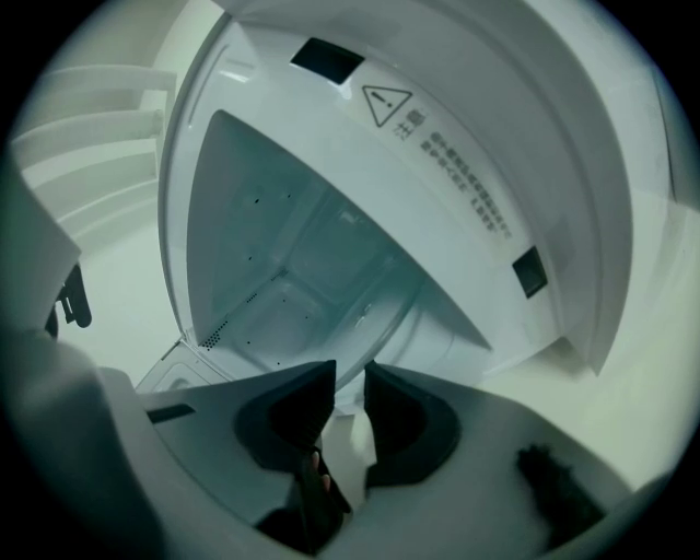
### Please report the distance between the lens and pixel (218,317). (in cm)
21.0

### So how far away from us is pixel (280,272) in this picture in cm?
36.9

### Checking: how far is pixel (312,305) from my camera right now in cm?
39.1

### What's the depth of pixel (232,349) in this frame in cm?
21.5

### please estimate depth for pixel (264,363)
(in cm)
25.0

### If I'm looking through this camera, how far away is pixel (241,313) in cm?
26.0

